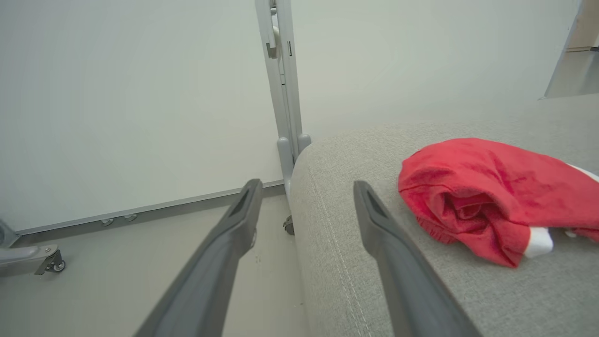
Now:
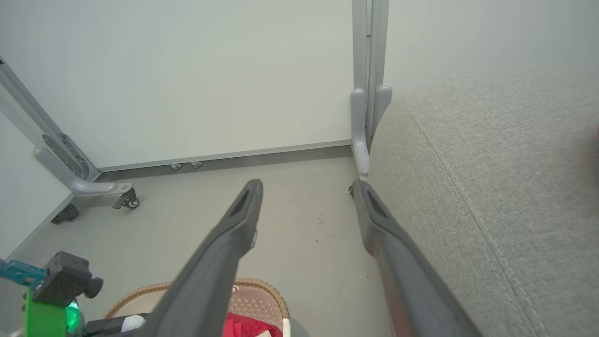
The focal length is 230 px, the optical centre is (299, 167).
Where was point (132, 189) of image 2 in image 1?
[57, 251]
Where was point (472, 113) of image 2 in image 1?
[343, 165]
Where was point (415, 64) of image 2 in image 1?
[325, 117]
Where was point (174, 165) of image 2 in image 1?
[105, 221]
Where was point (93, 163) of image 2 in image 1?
[10, 226]
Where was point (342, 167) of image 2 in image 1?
[277, 205]
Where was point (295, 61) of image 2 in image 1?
[225, 117]
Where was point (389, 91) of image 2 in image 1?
[308, 138]
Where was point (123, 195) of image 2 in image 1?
[47, 259]
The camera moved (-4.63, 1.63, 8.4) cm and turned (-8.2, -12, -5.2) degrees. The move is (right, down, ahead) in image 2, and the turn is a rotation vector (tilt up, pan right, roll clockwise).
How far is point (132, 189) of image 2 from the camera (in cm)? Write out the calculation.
In image 1: (57, 251)
Lens distortion: too large to triangulate
Depth ≈ 73.0 cm
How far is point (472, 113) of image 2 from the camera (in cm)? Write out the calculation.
In image 1: (343, 165)
Lens distortion: small
With the camera's turn undone = (343, 165) rotated by (8.2, 12, 5.2) degrees = (398, 137)
Shift in x = 398 - 472 = -74 px
Pixels from centre = 398 - 299 = 99 px
Depth = (focal length * move right - pixels from centre * move ahead) / shift = (230 * (-4.63) - 99 * 8.4) / (-74) = (-1064.9 - 831.6) / (-74) = -1896.5 / (-74) = 25.6 cm
